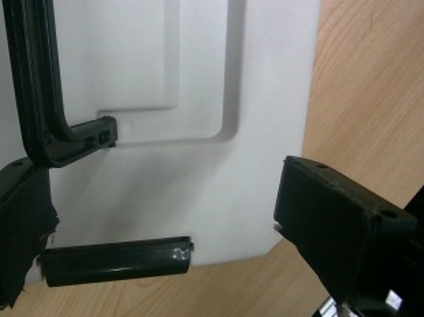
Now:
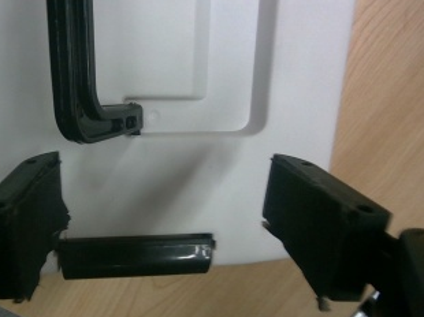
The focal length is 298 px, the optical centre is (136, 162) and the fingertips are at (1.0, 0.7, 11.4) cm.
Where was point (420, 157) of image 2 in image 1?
[387, 151]
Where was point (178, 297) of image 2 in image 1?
[162, 293]
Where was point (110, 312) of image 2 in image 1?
[97, 311]
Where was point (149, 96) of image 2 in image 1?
[122, 108]
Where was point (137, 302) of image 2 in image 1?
[123, 301]
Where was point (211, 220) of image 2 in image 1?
[188, 224]
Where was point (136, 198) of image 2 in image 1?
[115, 207]
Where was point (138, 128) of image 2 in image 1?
[113, 141]
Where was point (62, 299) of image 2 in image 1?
[49, 302]
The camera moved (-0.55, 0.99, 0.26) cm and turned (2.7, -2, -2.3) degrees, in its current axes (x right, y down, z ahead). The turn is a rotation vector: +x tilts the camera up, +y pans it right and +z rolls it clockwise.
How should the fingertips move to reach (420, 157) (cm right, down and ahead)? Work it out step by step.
Same point in image 1: (387, 151)
Lens distortion: small
Corrected for the turn = (387, 151) rotated by (-2.7, 2, 2.3) degrees = (405, 176)
Disparity in y = 176 - 157 = 19 px
Pixels from centre = 176 - 162 = 14 px
Depth = (focal length * move down - pixels from centre * move ahead) / disparity = (298 * 0.99 - 14 * 0.26) / 19 = (295.02 - 3.64) / 19 = 291.38 / 19 = 15.3 cm
Right of the camera = (x - centre x) * depth / focal length = (420 - 136) * 15.3 / 298 = 14.6 cm
Down from the camera = (y - centre y) * depth / focal length = (157 - 162) * 15.3 / 298 = -0.3 cm
Offset = (right, down, depth) - fingertips = (14.6, -0.3, 15.3) - (1.0, 0.7, 11.4) = (13.6, -1.0, 3.9) cm
Between the fingers? no
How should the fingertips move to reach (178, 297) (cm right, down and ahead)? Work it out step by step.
Same point in image 1: (162, 293)
Lens distortion: small
Corrected for the turn = (162, 293) rotated by (-2.7, 2, 2.3) degrees = (168, 312)
Disparity in y = 312 - 297 = 15 px
Pixels from centre = 312 - 162 = 150 px
Depth = (focal length * move down - pixels from centre * move ahead) / disparity = (298 * 0.99 - 150 * 0.26) / 15 = (295.02 - 39) / 15 = 256.02 / 15 = 17.1 cm
Right of the camera = (x - centre x) * depth / focal length = (178 - 136) * 17.1 / 298 = 2.4 cm
Down from the camera = (y - centre y) * depth / focal length = (297 - 162) * 17.1 / 298 = 7.7 cm
Offset = (right, down, depth) - fingertips = (2.4, 7.7, 17.1) - (1.0, 0.7, 11.4) = (1.4, 7.0, 5.7) cm
Between the fingers? no
